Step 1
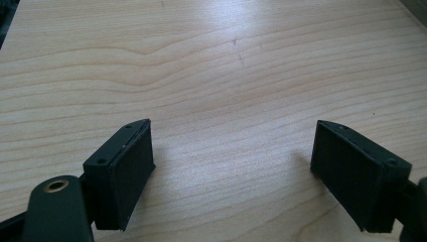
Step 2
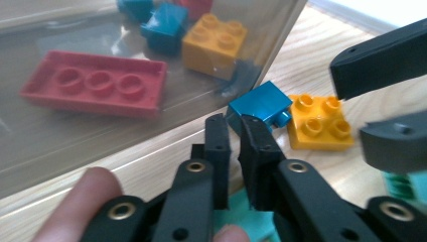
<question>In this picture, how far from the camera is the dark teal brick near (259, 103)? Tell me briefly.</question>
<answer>I'd say 11.0 centimeters.</answer>
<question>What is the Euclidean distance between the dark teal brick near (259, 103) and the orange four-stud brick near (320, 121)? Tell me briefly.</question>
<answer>It's about 3.6 centimeters.</answer>
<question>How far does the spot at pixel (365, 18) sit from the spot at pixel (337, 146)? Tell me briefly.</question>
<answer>It comes to 14.3 centimeters.</answer>
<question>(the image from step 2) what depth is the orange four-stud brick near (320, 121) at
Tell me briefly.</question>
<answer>The camera is 11.8 centimeters from the orange four-stud brick near (320, 121).</answer>
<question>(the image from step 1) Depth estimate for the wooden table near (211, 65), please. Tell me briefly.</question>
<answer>About 13.4 centimeters.</answer>
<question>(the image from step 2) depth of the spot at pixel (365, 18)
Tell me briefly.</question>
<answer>19.2 centimeters, roughly.</answer>
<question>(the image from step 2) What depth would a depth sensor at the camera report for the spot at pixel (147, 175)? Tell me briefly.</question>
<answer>Close to 10.7 centimeters.</answer>
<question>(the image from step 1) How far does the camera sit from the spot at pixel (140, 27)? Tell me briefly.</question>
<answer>That's 15.0 centimeters.</answer>
